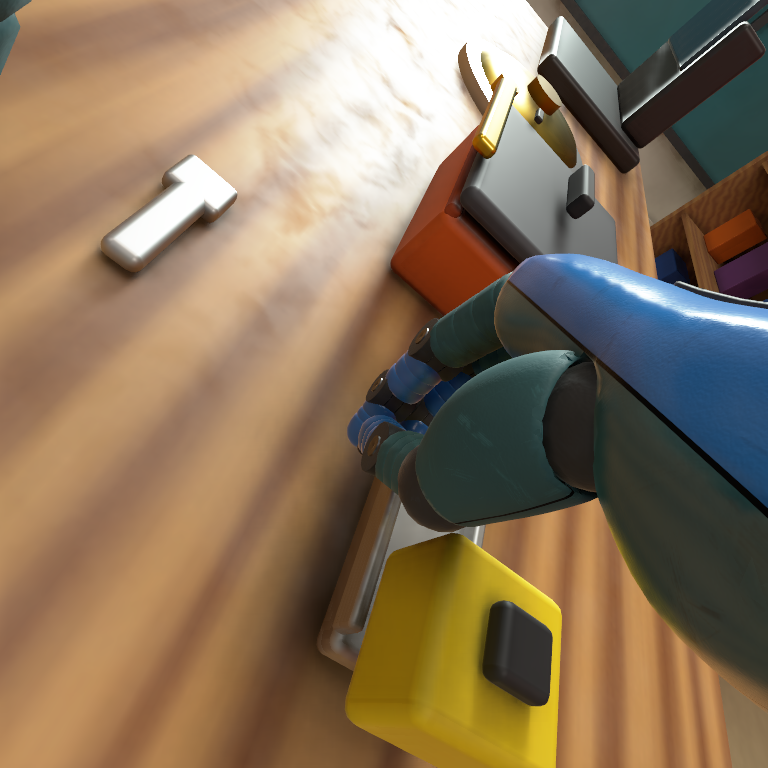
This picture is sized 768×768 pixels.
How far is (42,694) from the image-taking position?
0.12m

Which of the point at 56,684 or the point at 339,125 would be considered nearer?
the point at 56,684

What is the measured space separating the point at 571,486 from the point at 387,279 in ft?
0.69

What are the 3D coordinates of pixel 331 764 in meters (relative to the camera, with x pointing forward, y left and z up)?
(0.158, 0.016, -0.118)

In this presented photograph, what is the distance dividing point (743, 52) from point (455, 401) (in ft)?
2.64

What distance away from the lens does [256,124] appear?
0.27m

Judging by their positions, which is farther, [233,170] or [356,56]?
[356,56]

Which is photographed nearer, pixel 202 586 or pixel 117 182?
pixel 202 586

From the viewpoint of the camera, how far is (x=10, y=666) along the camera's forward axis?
12.3cm

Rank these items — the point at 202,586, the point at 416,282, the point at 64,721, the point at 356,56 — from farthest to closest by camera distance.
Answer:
the point at 356,56 > the point at 416,282 > the point at 202,586 > the point at 64,721

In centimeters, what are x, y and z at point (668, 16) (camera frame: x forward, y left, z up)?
(284.7, -159.2, 205.7)

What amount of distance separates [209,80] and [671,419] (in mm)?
283

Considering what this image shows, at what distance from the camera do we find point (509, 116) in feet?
1.04

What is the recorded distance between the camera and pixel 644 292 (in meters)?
0.09

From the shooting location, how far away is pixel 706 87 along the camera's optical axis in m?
0.67

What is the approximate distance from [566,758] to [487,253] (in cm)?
23.3

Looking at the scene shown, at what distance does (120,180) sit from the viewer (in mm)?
201

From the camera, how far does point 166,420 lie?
0.564ft

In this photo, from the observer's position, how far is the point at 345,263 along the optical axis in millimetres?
266

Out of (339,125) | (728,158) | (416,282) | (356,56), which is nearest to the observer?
(416,282)

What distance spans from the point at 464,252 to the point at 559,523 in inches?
6.26

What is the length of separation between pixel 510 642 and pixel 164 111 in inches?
9.95

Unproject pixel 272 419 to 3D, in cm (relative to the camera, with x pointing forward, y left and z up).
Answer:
(19.8, 4.3, -1.4)
